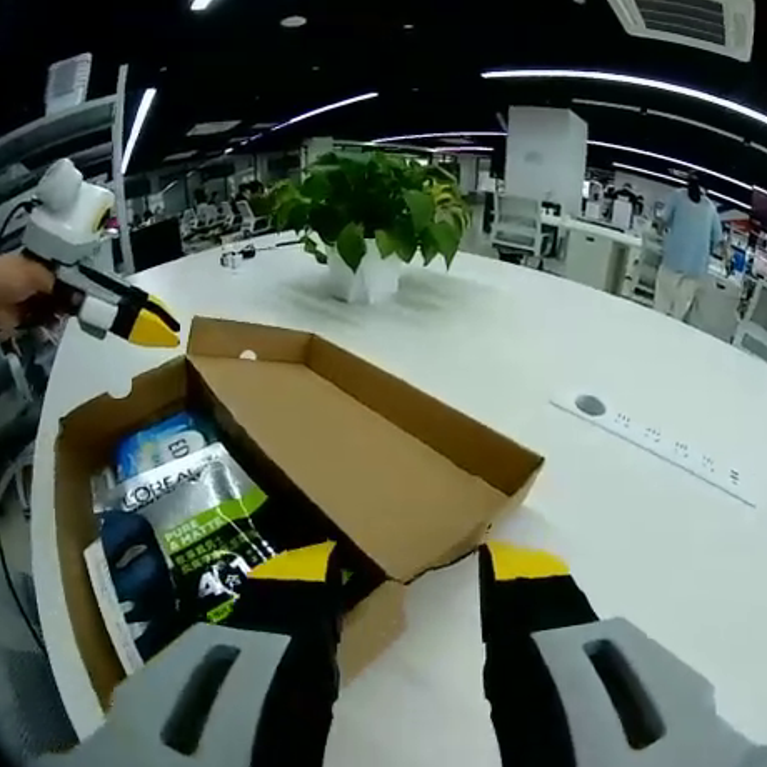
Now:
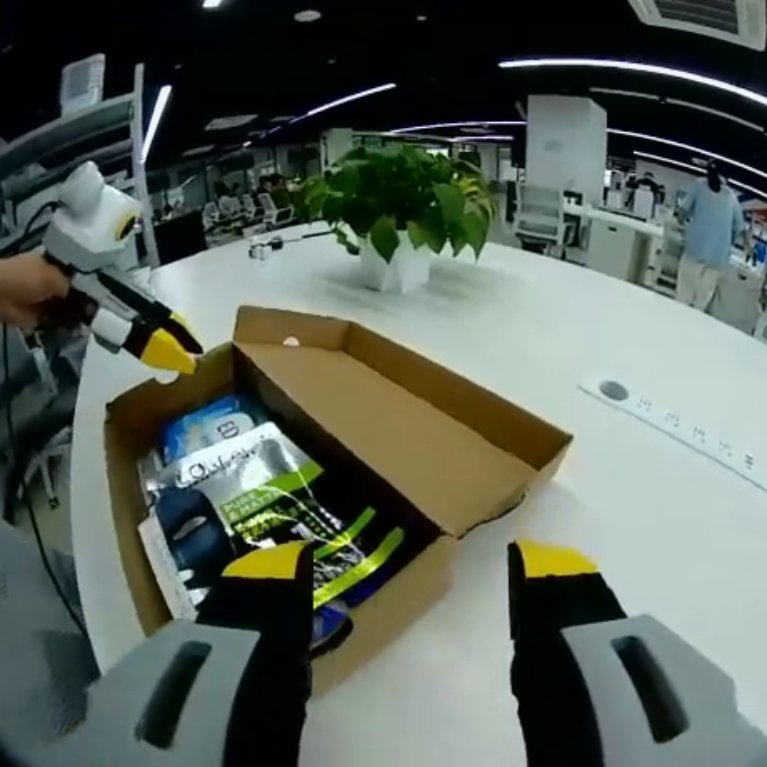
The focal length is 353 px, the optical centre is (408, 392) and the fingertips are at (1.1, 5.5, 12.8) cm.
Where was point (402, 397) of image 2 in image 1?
[363, 415]
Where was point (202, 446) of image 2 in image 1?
[153, 465]
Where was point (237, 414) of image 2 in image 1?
[189, 432]
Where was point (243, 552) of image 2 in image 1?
[181, 586]
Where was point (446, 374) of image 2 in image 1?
[409, 391]
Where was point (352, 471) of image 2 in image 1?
[294, 501]
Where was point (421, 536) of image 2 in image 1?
[367, 578]
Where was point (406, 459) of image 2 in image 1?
[355, 488]
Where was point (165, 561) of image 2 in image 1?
[108, 590]
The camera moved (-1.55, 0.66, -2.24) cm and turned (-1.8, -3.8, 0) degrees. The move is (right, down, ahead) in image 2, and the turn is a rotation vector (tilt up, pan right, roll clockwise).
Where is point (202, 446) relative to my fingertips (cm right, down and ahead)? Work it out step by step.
In image 1: (153, 465)
Lens distortion: too large to triangulate
Estimated depth ≈ 27.6 cm
Right of the camera ≈ -18.5 cm
Down from the camera ≈ 4.8 cm
Offset = (right, down, depth) - fingertips = (-18.5, 4.8, 27.6) - (1.1, 5.5, 12.8) = (-19.6, -0.7, 14.8) cm
Would closing now pinch that exact spot? no
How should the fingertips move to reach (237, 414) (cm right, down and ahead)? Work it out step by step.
In image 1: (189, 432)
Lens distortion: too large to triangulate
Estimated depth ≈ 31.8 cm
Right of the camera ≈ -16.8 cm
Down from the camera ≈ 2.1 cm
Offset = (right, down, depth) - fingertips = (-16.8, 2.1, 31.8) - (1.1, 5.5, 12.8) = (-17.9, -3.4, 19.0) cm
Would closing now pinch that exact spot? no
